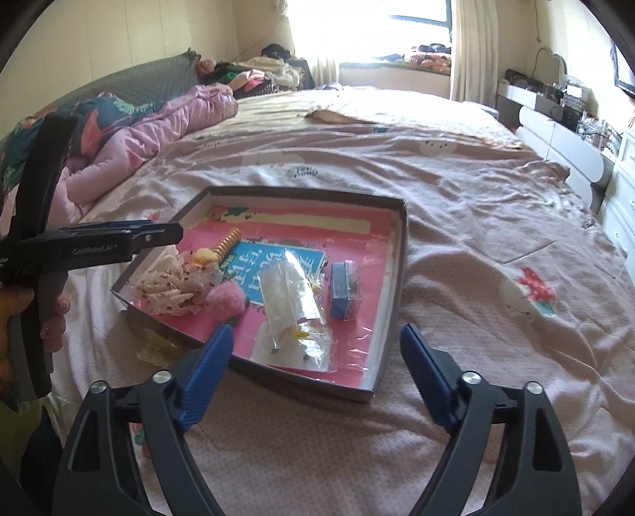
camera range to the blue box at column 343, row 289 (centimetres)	20.0
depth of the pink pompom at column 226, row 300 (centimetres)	20.5
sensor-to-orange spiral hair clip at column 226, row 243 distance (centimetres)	28.6
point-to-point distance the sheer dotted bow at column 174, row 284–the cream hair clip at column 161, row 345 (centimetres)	7.1
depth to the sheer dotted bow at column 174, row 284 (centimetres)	23.0
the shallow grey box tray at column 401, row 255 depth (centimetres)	22.6
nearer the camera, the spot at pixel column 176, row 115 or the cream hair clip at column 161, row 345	cream hair clip at column 161, row 345
